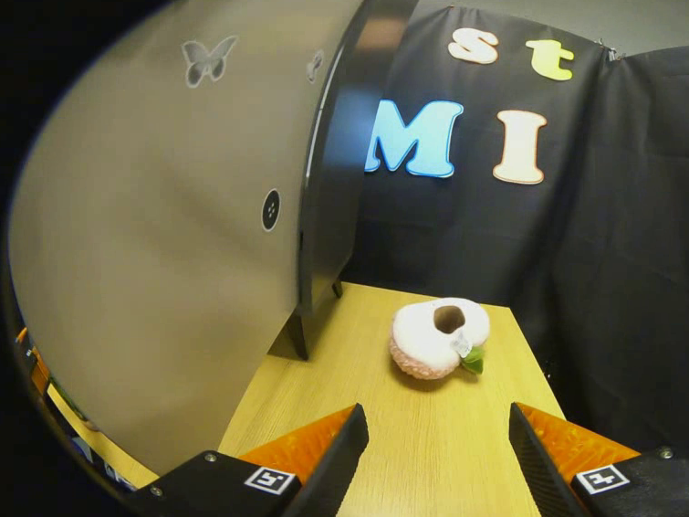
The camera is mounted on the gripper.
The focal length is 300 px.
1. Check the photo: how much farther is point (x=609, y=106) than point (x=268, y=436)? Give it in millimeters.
249
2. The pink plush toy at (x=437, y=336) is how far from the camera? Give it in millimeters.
404
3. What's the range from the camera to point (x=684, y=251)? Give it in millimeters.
317
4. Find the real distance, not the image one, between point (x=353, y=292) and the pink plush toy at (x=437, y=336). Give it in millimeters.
337
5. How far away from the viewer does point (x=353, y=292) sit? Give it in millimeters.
719
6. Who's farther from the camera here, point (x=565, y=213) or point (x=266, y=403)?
point (x=565, y=213)
